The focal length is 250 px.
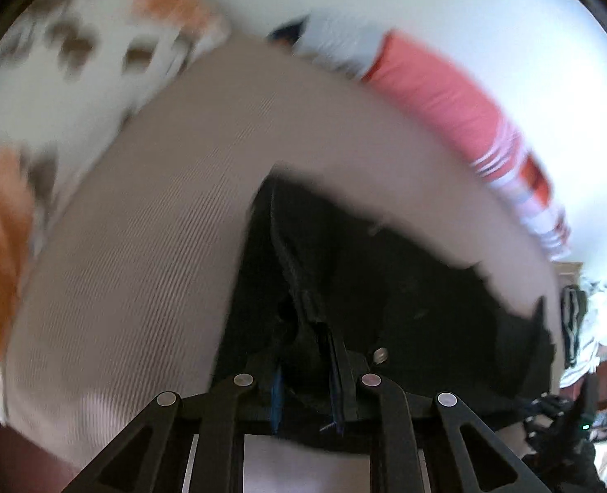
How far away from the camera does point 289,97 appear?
310mm

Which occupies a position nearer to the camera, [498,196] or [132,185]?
[132,185]

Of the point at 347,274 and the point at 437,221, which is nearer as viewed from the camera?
the point at 347,274

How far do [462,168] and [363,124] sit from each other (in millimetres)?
270

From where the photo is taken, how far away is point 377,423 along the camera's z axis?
0.183 ft

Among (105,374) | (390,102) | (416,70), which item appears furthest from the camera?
(390,102)

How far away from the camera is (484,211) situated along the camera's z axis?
418 millimetres

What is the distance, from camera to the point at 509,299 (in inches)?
13.85

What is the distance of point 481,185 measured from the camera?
465 millimetres

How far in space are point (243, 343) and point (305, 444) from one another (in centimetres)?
9.8

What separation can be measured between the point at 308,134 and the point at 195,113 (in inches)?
5.45

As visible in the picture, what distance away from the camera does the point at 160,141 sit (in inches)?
8.34

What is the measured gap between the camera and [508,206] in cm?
50.4

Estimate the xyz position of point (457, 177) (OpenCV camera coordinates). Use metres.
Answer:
(0.298, -0.140, 0.415)

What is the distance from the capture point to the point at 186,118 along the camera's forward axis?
23.4 centimetres

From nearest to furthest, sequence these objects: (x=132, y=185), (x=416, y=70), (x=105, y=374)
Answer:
(x=105, y=374) → (x=132, y=185) → (x=416, y=70)

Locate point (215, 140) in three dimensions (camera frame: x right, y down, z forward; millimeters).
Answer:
(-90, -111, 236)

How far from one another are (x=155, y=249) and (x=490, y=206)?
1.960ft

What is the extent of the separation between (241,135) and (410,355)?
0.937 ft

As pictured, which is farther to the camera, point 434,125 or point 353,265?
point 434,125

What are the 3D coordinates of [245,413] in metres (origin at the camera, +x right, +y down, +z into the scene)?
(-0.018, 0.049, 0.062)

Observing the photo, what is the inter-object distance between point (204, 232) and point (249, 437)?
16.5 centimetres

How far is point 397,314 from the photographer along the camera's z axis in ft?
0.72
